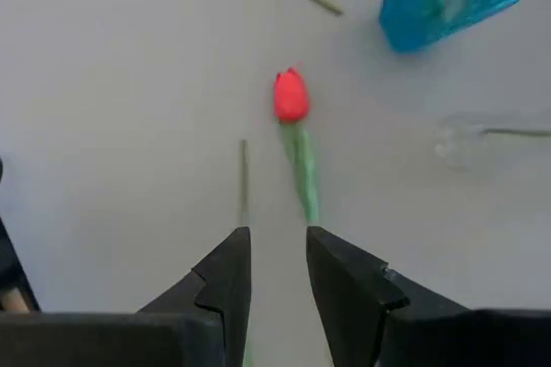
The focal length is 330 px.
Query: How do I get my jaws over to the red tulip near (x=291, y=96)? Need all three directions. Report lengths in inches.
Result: 1.2 to the right, 1.2 up and 8.5 forward
